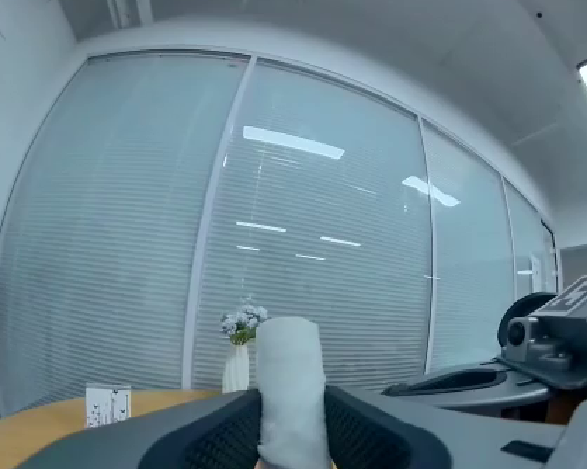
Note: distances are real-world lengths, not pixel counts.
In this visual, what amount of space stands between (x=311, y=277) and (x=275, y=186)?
40.4 cm

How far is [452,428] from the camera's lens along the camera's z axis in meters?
0.038

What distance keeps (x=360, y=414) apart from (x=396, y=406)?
1.6 cm

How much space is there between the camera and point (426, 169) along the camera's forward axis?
117.6cm

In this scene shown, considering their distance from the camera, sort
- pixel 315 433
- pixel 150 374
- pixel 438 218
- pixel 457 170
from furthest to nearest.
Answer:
pixel 457 170, pixel 438 218, pixel 150 374, pixel 315 433

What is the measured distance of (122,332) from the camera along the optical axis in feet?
1.938

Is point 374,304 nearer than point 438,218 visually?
Yes

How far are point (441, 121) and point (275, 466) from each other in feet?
6.672

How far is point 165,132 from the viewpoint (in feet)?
2.799

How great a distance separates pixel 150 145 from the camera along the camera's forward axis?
82.2 cm

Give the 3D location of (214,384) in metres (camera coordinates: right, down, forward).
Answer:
(-0.298, 0.531, 0.618)

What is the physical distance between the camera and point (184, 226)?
0.759 metres

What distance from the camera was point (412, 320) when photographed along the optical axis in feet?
2.887

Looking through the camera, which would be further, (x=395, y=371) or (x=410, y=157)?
(x=410, y=157)

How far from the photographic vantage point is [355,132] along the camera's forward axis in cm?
109.6

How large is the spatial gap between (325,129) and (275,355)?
1.131 metres

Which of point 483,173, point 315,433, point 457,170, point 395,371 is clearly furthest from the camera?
point 483,173

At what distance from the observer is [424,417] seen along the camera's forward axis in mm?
49

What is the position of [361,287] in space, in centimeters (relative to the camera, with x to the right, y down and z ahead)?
(29.4, 22.0, 86.2)

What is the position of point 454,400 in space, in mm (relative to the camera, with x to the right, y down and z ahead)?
(91, 87, 76)

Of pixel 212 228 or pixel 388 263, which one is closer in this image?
pixel 212 228

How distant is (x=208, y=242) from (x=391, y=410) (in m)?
0.798

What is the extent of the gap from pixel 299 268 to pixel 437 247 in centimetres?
79.8
